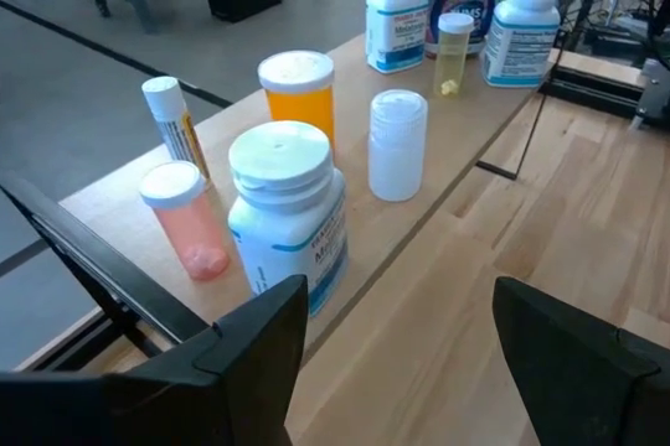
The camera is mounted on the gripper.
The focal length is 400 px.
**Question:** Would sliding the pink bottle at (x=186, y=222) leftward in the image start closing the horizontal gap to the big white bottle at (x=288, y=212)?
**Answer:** no

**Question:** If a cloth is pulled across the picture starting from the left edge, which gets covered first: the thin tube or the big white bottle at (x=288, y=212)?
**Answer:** the thin tube

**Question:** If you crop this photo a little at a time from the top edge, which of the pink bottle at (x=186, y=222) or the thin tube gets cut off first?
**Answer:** the thin tube

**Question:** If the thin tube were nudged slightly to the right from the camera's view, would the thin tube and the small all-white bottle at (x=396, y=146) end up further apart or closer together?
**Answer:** closer together

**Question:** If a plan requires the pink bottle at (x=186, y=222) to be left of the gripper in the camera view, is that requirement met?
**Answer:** yes

